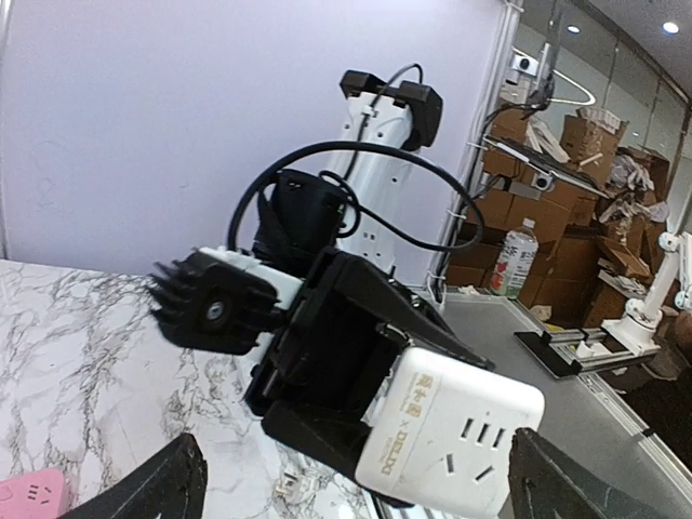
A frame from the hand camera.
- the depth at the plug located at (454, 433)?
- 11.6 cm
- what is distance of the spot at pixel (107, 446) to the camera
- 30.9 cm
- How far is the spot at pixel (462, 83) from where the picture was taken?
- 68.0 cm
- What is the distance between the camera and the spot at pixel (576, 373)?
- 64.4 cm
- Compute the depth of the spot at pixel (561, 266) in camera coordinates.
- 256.4 cm
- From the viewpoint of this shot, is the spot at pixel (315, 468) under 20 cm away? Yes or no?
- no
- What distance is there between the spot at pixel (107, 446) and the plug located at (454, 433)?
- 39.0 cm
